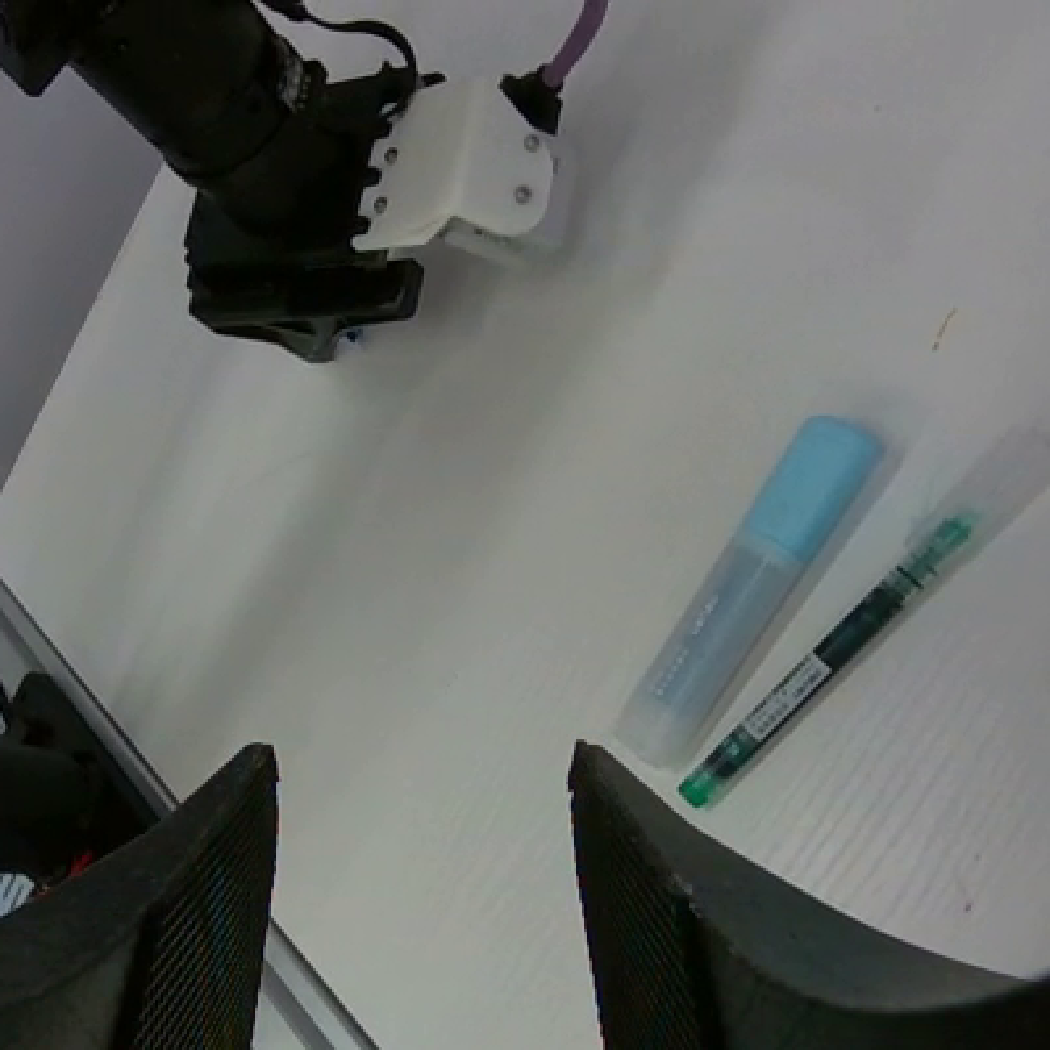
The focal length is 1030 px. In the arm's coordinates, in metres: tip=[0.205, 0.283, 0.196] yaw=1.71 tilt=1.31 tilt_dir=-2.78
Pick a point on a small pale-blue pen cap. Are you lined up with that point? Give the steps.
Small pale-blue pen cap: pixel (822, 472)
Spot straight below the gripper: (845, 884)
Error right in the picture ≈ 0.016 m, ignoring height (the point only appears left of the landing spot because of the viewpoint)
Error up in the picture ≈ 0.115 m
Picture right, in the arm's axes = (cos(yaw), sin(yaw)) = (cos(1.71), sin(1.71)) = (-0.139, 0.990)
Picture up, in the arm's axes = (-sin(yaw), cos(yaw)) = (-0.990, -0.139)
Move = error right * picture right + error up * picture up = 0.016 * (-0.139, 0.990) + 0.115 * (-0.990, -0.139) = (-0.116, 0.000) m
New position = tip + move = (0.205, 0.283) + (-0.116, 0.000) = (0.089, 0.283) m
Length of the move = sqrt((-0.116)^2 + 0.000^2) = 0.116 m
Lined up (within 0.02 m)? 0.116 >= 0.02, so no
